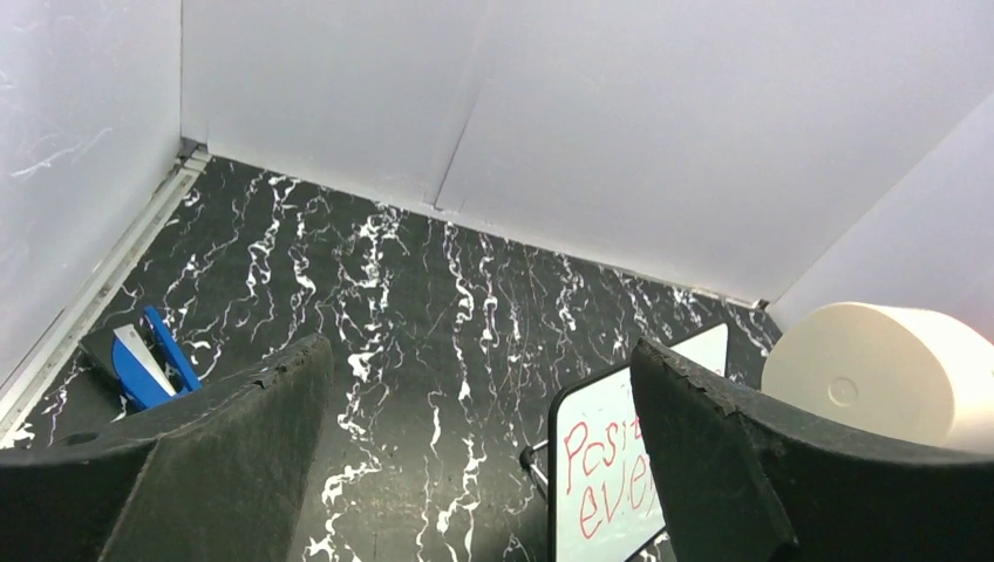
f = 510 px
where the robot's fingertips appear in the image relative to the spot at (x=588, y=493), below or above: above
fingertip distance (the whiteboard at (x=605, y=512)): 36 cm
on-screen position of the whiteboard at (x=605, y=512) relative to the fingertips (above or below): below
